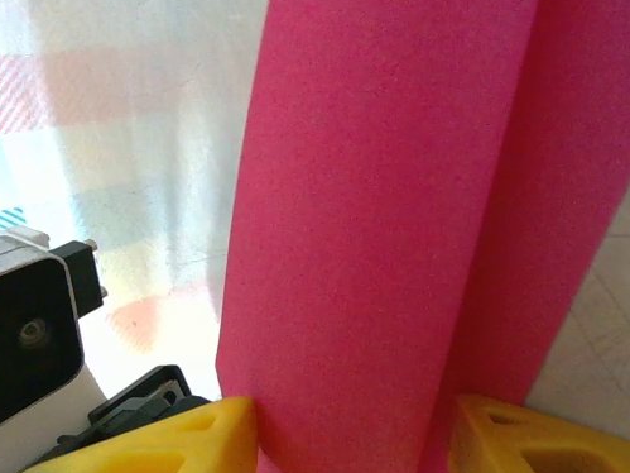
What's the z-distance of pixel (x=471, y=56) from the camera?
6.4 cm
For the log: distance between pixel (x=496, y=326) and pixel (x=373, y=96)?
4.0 cm
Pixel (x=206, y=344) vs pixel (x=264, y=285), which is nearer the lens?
pixel (x=264, y=285)
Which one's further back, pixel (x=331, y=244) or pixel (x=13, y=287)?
pixel (x=13, y=287)
